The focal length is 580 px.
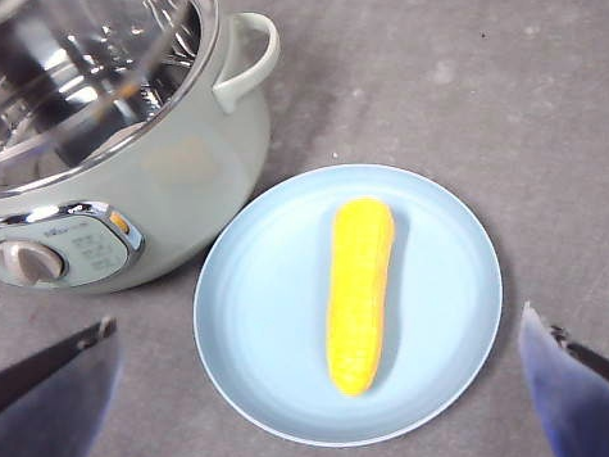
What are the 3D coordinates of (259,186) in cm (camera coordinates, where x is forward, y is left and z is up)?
(46.7, 3.6, 3.4)

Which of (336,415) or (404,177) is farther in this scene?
(404,177)

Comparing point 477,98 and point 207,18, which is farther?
point 477,98

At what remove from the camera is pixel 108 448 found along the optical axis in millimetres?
368

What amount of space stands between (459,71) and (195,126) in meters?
0.248

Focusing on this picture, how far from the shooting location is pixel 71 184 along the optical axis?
33.1 cm

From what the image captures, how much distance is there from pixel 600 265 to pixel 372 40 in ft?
0.946

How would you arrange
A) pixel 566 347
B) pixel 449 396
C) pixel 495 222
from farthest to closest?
1. pixel 495 222
2. pixel 449 396
3. pixel 566 347

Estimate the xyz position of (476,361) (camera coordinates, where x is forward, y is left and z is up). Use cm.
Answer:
(33.3, -10.0, -7.7)

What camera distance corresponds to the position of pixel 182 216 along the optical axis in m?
0.382

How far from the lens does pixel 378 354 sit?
1.117 feet

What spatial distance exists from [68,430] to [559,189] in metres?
0.382

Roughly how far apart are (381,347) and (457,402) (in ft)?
0.183

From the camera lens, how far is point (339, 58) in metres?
0.529

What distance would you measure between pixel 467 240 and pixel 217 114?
0.183 metres

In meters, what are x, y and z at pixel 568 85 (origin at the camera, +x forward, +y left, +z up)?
(0.452, -0.209, 0.113)

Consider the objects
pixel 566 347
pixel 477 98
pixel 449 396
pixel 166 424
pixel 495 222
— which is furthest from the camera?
pixel 477 98

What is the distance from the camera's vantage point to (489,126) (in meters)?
0.448

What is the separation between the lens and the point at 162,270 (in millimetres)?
406

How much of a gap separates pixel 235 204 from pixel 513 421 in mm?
229

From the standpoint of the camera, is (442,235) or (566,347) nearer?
(566,347)

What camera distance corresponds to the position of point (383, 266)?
370mm

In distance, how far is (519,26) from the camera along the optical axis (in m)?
0.500
